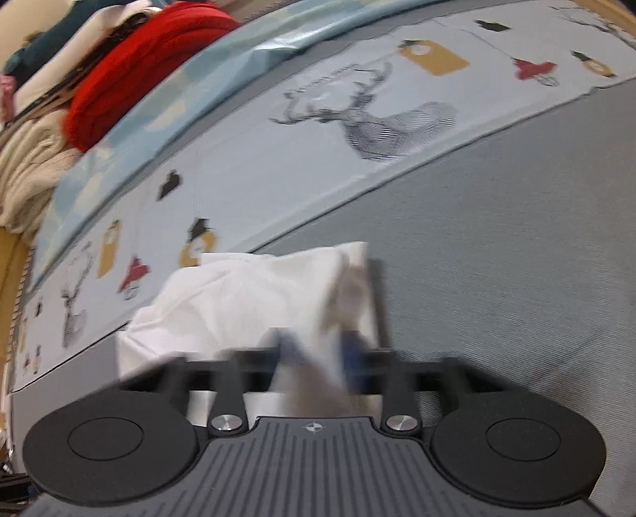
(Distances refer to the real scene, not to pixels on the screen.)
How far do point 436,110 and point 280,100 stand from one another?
256mm

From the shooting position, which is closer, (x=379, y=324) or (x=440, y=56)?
(x=379, y=324)

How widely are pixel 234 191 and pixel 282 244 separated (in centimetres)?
12.6

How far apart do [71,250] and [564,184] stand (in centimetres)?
97.4

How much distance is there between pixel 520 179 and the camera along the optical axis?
0.691 ft

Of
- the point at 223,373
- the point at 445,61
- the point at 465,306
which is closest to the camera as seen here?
the point at 223,373

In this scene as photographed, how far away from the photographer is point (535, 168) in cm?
20.7

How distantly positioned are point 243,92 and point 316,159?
0.315 m

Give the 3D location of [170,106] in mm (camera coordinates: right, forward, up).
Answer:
(-348, 585, 391)

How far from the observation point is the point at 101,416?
5.0cm

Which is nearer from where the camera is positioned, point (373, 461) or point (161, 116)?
point (373, 461)

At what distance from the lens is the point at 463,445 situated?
0.156 feet

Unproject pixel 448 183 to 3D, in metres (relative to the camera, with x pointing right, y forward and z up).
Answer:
(0.120, 0.241, 0.076)

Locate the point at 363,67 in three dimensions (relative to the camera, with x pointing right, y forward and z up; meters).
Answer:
(0.075, 0.376, 0.305)

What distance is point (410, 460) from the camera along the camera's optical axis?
0.153ft

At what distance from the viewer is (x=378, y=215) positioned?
0.850 feet

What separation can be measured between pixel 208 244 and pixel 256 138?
17.5 cm

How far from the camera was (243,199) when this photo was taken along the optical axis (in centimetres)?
35.0

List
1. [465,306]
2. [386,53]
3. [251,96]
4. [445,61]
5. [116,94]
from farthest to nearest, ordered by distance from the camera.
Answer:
[116,94] > [251,96] > [386,53] > [445,61] > [465,306]

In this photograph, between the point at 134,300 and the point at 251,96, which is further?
the point at 251,96

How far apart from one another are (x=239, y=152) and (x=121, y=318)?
30.0 centimetres

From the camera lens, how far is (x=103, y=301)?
41.4cm

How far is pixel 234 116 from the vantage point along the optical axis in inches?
18.43
